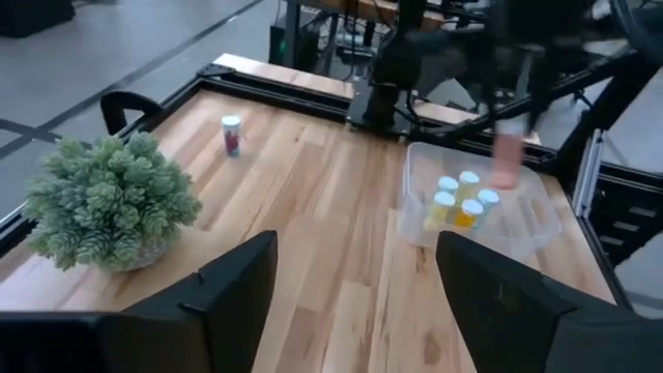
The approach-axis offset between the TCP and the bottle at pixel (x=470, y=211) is 29.9 cm.
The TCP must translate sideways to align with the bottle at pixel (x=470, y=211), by 16.5 cm to the right.
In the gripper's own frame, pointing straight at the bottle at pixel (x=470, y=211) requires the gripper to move down.
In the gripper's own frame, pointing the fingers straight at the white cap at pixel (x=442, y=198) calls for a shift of 13.2 cm to the right and 10.6 cm down.
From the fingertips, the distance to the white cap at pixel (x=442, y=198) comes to 35.5 cm.
